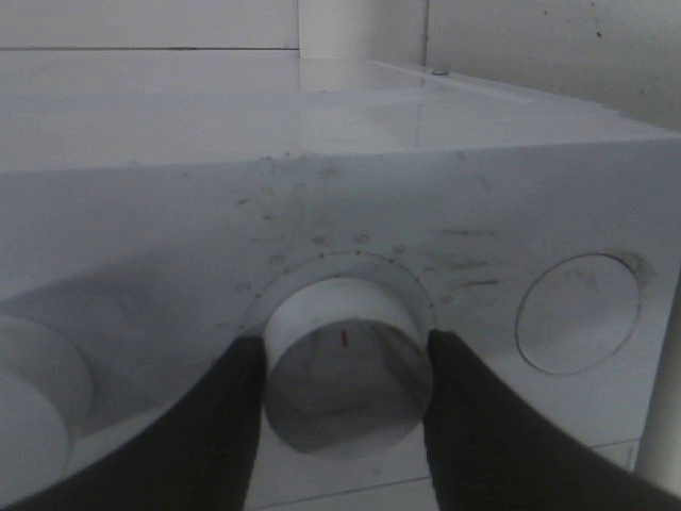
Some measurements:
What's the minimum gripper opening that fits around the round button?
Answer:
Around 3.5 cm across.
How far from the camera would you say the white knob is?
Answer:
The camera is 10.7 cm from the white knob.
